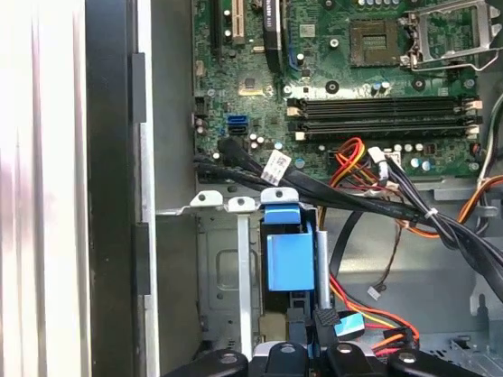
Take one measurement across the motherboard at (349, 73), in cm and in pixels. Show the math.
Actual size ≈ 24.1 cm
Edges: (194, 73), (475, 73)
Size in pixels = 475 - 194 = 281 px
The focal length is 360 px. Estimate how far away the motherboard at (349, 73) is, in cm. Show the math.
Distance = focal length * actual size / size in pixels = 360 * 24.1 / 281 = 30.9 cm
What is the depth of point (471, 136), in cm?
30.6
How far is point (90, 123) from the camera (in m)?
0.153
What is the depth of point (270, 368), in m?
0.102
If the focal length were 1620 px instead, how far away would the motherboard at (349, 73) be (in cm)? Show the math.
Distance = focal length * actual size / size in pixels = 1620 * 24.1 / 281 = 138.9 cm
